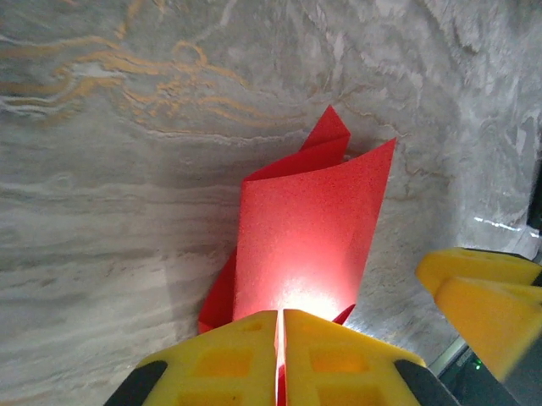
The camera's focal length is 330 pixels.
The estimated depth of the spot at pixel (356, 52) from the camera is 5.1 in.
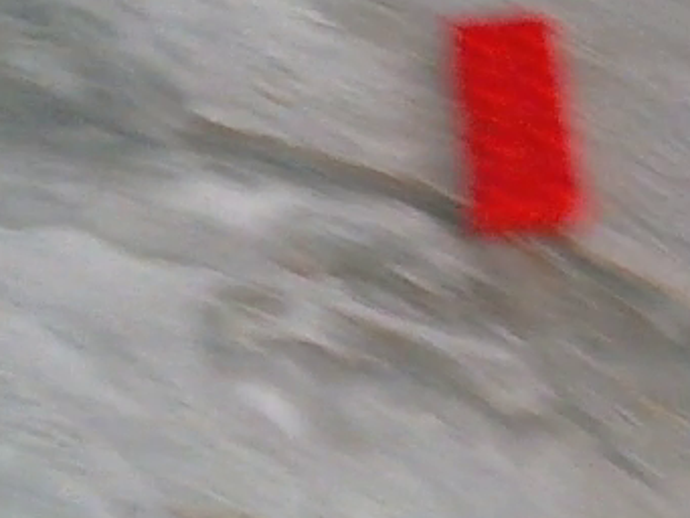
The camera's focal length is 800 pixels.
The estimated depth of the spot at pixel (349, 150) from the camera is 9.8 in.
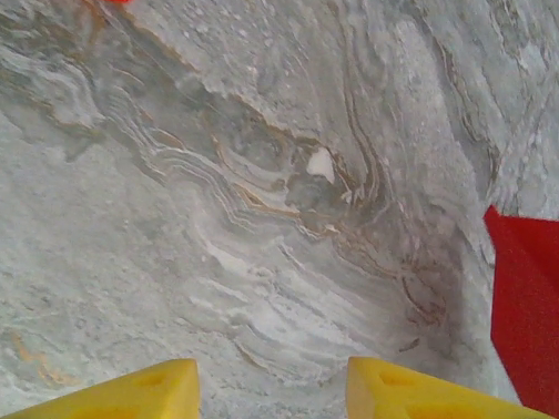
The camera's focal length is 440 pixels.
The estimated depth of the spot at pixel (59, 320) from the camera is 6.5 in.
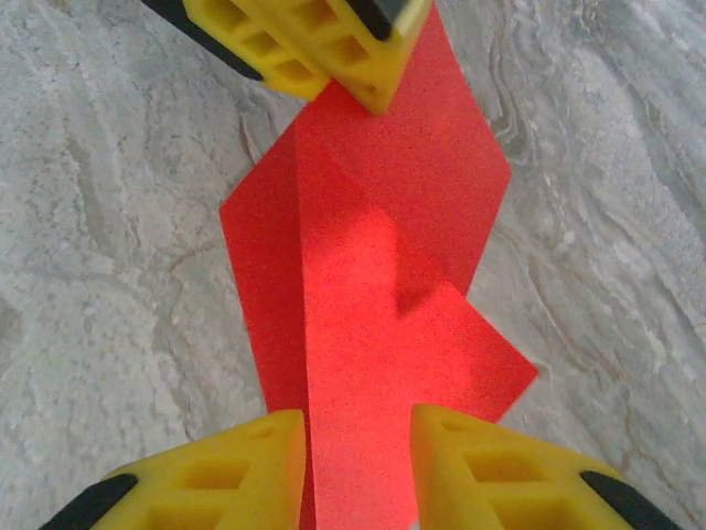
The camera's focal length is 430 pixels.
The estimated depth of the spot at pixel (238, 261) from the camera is 5.5 in.
